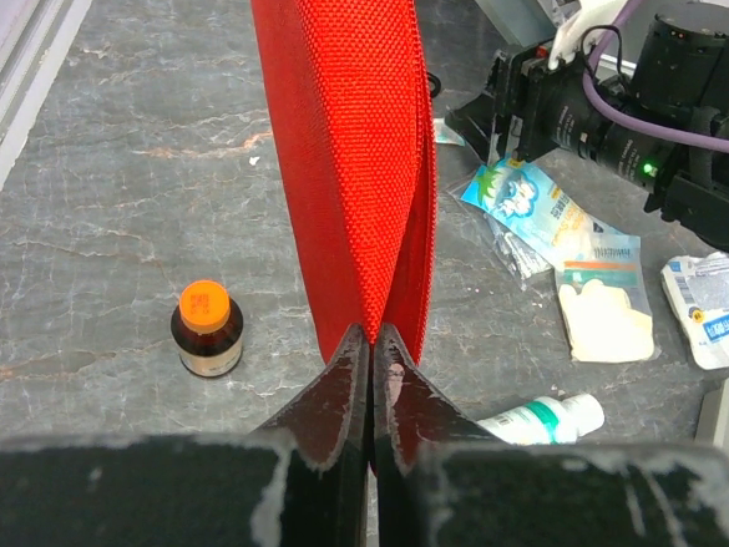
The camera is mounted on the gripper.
Input: Which lies at the greater depth: pixel (x=712, y=95) or pixel (x=315, y=351)?
Output: pixel (x=315, y=351)
Input: Compared with pixel (x=74, y=381), is pixel (x=147, y=35) closer to the camera? Yes or no?
Output: no
Input: Determine whether pixel (x=360, y=217) is positioned farther from the camera than pixel (x=507, y=320). Yes or no?
Output: no
Input: What's the range from the camera to pixel (x=688, y=15)? Give it in meters. Just the number.
Output: 0.318
Input: Pixel (x=74, y=381) and pixel (x=147, y=35): distance? Give it in meters. Just the number.
Output: 0.337
Input: How far would I have to move to get from pixel (x=712, y=95) to pixel (x=315, y=351) in a straight line? Give it in meters. Just the number.
Output: 0.319
